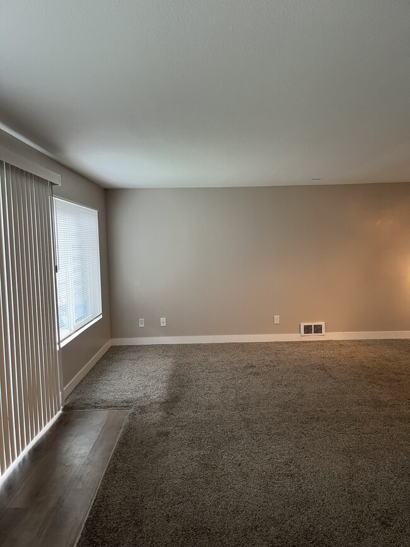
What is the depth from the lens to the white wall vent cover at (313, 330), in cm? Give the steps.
Edge pixels: (299, 329), (325, 328)
Real size across the line of sight: about 38.9 cm
Size in the image = sqrt((325 - 299)^2 + (329 - 328)^2) = 26 px
Focal length: about 360 px
Depth = focal length * real size / size in the image = 360 * 38.9 / 26 = 538.6 cm
